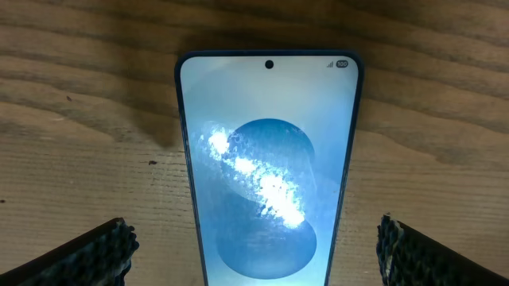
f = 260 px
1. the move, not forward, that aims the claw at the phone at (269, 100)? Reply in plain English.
To face the phone at (269, 100) head-on, the hand should translate 0.6 centimeters to the right and 4.1 centimeters up.
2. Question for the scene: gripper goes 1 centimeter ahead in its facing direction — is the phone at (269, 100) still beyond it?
yep
